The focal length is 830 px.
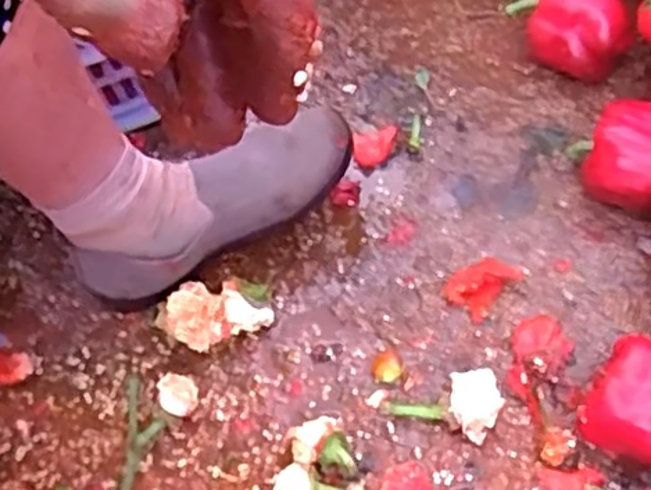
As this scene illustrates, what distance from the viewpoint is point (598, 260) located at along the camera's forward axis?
2.125 feet

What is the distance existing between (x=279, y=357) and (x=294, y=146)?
16.4 centimetres

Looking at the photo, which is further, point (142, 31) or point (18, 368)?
point (18, 368)

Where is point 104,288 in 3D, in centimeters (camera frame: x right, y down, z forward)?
(-17.0, 3.4, 65.0)

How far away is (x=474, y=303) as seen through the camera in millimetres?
639

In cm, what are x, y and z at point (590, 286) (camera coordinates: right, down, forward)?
(20.9, 3.3, 64.1)

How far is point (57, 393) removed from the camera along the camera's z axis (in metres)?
0.66

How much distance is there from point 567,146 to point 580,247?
3.80 inches

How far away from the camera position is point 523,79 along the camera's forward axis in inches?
29.16

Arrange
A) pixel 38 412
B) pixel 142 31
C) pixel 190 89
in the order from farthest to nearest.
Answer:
pixel 38 412
pixel 190 89
pixel 142 31

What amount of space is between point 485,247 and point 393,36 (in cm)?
23.0

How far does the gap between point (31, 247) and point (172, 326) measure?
17.0 cm

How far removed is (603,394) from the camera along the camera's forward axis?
54.1 centimetres

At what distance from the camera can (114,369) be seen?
0.66 m

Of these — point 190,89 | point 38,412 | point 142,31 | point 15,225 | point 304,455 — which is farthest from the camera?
point 15,225

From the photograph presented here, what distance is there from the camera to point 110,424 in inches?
25.12

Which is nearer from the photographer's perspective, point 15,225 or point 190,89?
point 190,89

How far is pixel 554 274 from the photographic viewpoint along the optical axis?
650 millimetres

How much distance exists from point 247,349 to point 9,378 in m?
0.19

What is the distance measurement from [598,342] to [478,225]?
136mm

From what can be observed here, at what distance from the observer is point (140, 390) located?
64.8 centimetres

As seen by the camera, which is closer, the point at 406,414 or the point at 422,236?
the point at 406,414

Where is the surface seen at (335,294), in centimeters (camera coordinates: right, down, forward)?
(0.8, 4.0, 66.3)
